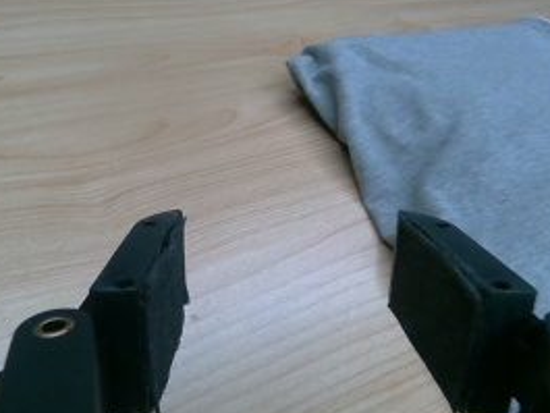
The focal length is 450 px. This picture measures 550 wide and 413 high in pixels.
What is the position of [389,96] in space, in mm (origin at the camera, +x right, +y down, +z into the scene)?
(62, -60, 252)

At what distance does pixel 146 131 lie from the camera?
239mm

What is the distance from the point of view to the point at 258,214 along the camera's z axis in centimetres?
21.7

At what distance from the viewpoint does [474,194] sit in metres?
0.217

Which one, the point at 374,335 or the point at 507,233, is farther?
the point at 507,233

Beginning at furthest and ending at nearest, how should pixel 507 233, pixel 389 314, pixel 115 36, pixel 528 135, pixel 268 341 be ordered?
pixel 115 36 > pixel 528 135 > pixel 507 233 > pixel 389 314 > pixel 268 341

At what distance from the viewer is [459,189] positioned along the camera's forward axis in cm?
21.9

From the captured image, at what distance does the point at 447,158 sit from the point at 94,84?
196 mm

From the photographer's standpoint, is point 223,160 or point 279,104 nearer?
point 223,160

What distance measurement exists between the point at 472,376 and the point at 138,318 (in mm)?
54

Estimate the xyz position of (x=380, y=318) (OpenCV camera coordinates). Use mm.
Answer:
(45, 48, 194)

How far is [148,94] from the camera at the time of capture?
0.259 m

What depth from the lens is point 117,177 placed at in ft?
0.701

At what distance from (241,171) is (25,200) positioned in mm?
103

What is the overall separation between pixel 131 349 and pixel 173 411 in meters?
0.095

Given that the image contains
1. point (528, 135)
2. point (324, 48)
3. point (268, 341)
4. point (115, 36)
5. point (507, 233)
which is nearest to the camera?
point (268, 341)

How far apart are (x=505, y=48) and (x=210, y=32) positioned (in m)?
0.197

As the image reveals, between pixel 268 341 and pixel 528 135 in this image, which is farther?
pixel 528 135

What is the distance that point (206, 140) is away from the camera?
9.60 inches

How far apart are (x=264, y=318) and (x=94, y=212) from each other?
3.51 inches

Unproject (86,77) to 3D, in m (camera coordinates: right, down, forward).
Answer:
(-0.110, -0.075, 0.257)

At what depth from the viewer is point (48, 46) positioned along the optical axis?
269 mm

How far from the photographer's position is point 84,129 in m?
0.230
